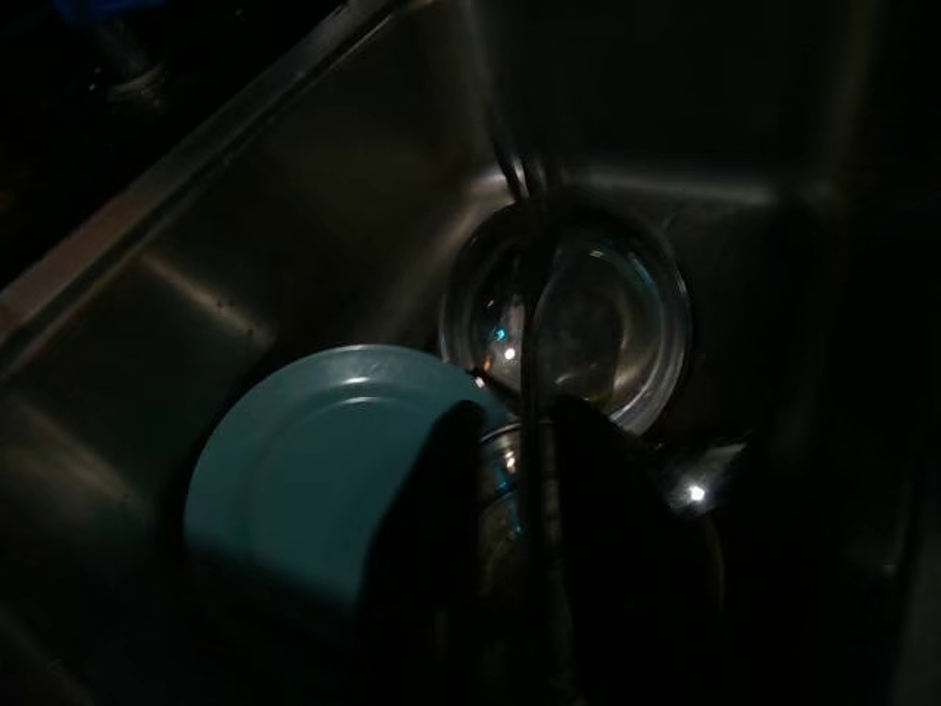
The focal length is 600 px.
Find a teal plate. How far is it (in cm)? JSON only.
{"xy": [302, 469], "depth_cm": 38.0}
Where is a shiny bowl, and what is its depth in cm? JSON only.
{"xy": [612, 330], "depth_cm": 35.4}
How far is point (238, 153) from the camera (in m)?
0.346
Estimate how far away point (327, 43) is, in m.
0.397
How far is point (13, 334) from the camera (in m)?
0.277
